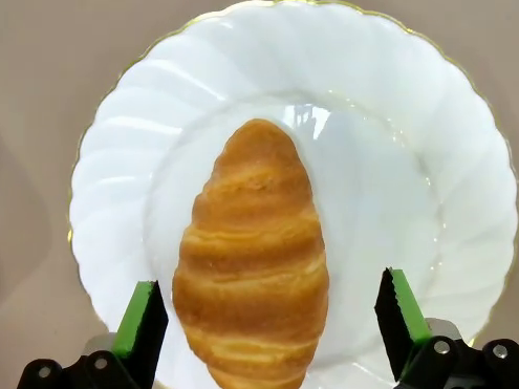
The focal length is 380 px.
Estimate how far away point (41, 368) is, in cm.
8.8
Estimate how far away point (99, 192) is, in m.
0.177
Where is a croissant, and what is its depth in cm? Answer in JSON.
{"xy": [251, 279], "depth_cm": 14.2}
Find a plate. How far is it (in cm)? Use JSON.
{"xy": [403, 148], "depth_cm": 15.8}
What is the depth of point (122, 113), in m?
0.165
